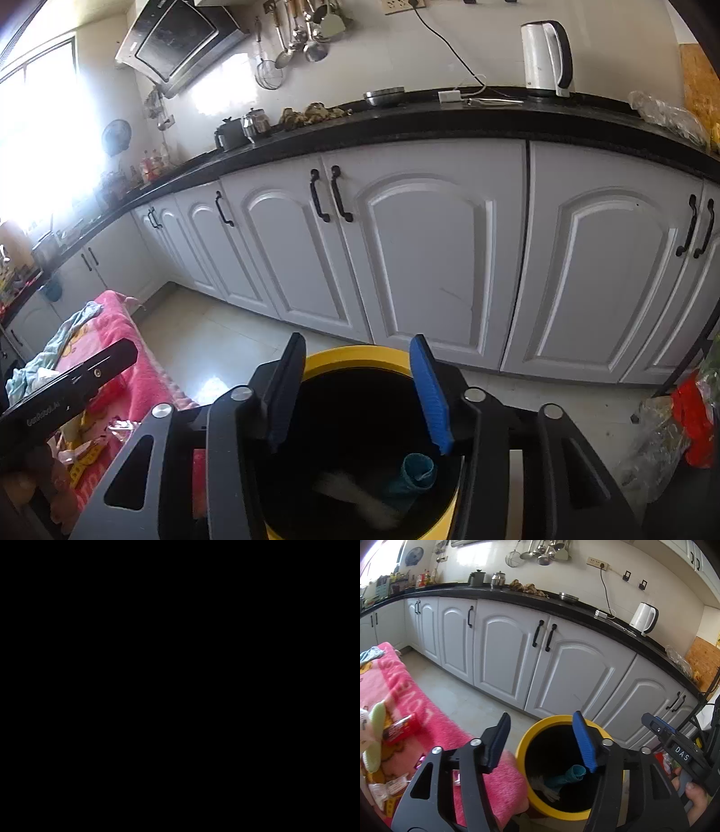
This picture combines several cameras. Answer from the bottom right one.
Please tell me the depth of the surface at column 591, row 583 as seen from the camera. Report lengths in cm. Approximately 78.1 centimetres.
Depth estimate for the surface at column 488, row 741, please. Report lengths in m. 0.081 metres from the camera.
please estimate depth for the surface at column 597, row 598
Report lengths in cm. Looks like 83.0 centimetres.
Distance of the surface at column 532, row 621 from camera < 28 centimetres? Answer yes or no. No
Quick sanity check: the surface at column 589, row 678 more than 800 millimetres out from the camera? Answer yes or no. No
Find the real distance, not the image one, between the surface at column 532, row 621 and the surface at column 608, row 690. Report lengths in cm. Around 46.6 centimetres, point to point.
